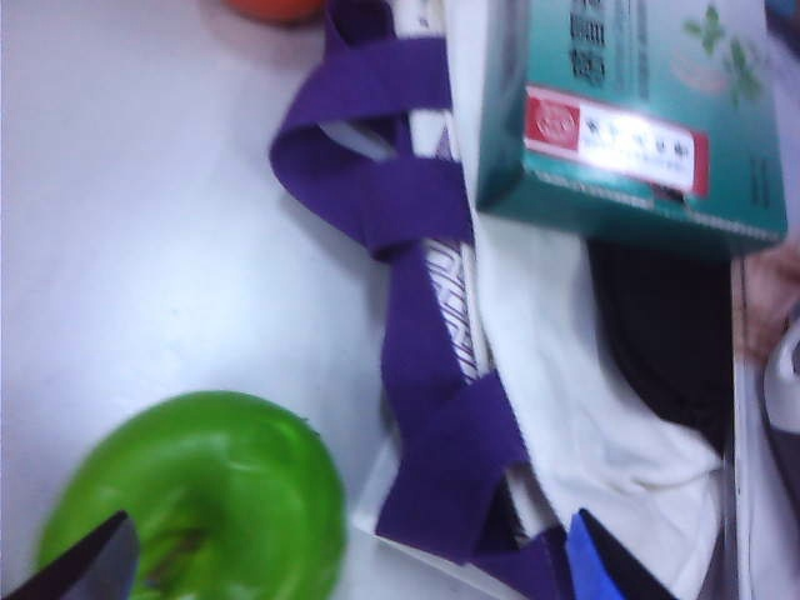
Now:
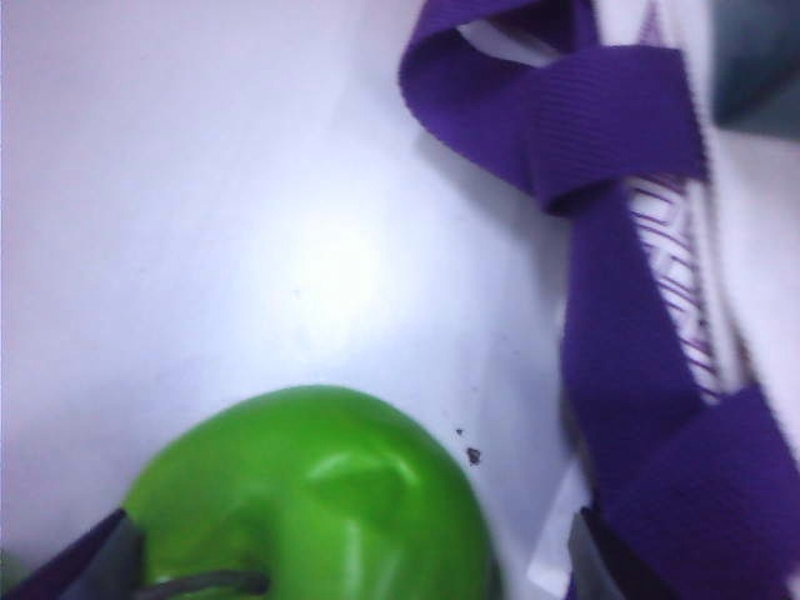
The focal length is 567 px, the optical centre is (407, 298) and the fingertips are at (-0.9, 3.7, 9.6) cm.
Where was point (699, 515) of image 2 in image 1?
[457, 448]
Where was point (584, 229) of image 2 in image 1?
[398, 271]
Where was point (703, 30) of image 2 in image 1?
[474, 151]
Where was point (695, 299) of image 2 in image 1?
[464, 319]
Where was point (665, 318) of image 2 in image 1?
[445, 331]
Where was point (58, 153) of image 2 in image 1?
out of view
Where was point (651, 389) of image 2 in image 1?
[435, 376]
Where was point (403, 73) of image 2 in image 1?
[273, 152]
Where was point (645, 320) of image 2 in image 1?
[433, 332]
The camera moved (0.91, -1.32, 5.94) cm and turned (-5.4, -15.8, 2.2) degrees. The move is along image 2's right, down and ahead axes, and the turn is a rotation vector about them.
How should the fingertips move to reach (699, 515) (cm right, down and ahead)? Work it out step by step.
Match in image 1: (457, 448)
Lens distortion: small
Without the rotation = (457, 448) rotated by (5.4, 15.8, -2.2) degrees = (625, 394)
Parallax in y = 394 - 515 = -121 px
Pixels from centre = 394 - 298 = 96 px
Depth = (focal length × move down - pixels from centre × move ahead) / parallax = (567 × (-1.32) - 96 × 5.94) / (-121) = (-748.44 - 570.24) / (-121) = -1318.68 / (-121) = 10.9 cm
Right of the camera = (x - centre x) × depth / focal length = (699 - 407) × 10.9 / 567 = 5.6 cm
Down from the camera = (y - centre y) × depth / focal length = (515 - 298) × 10.9 / 567 = 4.2 cm
Offset = (right, down, depth) - fingertips = (5.6, 4.2, 10.9) - (-0.9, 3.7, 9.6) = (6.5, 0.5, 1.3) cm
Is that point where the fingertips would close? no
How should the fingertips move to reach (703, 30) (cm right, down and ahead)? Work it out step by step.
Match in image 1: (474, 151)
Lens distortion: small
Without the rotation = (474, 151) rotated by (5.4, 15.8, -2.2) degrees = (640, 73)
Parallax in x = 640 - 703 = -63 px
Pixels from centre = 640 - 407 = 233 px
Depth = (focal length × move right - pixels from centre × move ahead) / parallax = (567 × 0.91 - 233 × 5.94) / (-63) = (515.97 - 1384.02) / (-63) = -868.05 / (-63) = 13.8 cm
Right of the camera = (x - centre x) × depth / focal length = (703 - 407) × 13.8 / 567 = 7.2 cm
Down from the camera = (y - centre y) × depth / focal length = (30 - 298) × 13.8 / 567 = -6.5 cm
Offset = (right, down, depth) - fingertips = (7.2, -6.5, 13.8) - (-0.9, 3.7, 9.6) = (8.1, -10.2, 4.2) cm
Is that point where the fingertips would close? no
